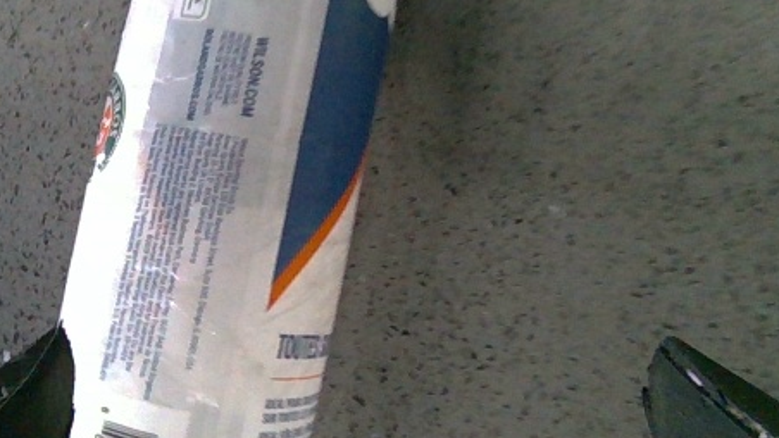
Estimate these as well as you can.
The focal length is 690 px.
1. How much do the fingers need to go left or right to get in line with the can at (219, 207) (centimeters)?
About 2.4 cm to the left.
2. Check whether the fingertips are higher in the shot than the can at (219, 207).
No.
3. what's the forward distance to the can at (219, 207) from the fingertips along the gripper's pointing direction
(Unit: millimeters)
Roughly 58 mm ahead of the tips.
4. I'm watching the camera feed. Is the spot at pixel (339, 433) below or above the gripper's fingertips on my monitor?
In the shot, the spot at pixel (339, 433) is below the gripper's fingertips.
